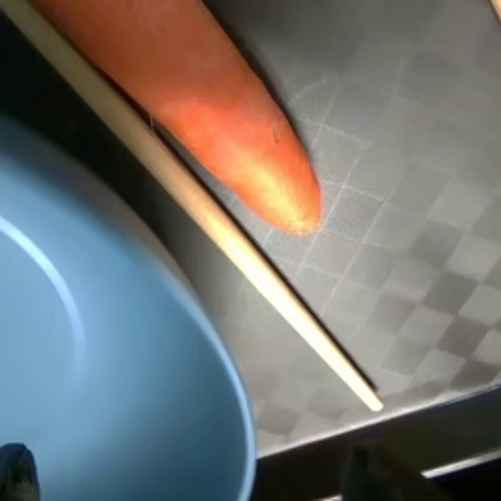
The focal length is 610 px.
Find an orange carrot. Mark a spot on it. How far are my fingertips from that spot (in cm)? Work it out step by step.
Where the fingertips would meet: pixel (184, 473), depth ≈ 9.5 cm
Orange carrot: pixel (215, 96), depth ≈ 13.2 cm
Ahead = object depth − fingertip depth = 13.2 − 9.5 = 3.7 cm
Right of the fingertips ≈ 0.6 cm
Down from the fingertips ≈ -6.8 cm
Total distance = √(ahead² + right² + down²) = √(3.7² + 0.6² + (-6.8)²) = 7.8 cm
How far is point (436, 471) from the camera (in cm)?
18.7
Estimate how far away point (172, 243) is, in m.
0.166
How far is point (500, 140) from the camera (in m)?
0.149
